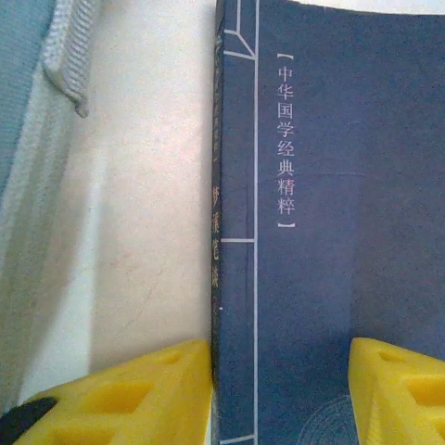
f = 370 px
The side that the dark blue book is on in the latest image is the right.
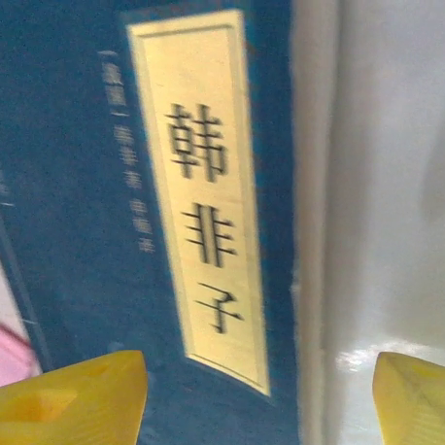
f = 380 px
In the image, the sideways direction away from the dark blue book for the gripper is right.
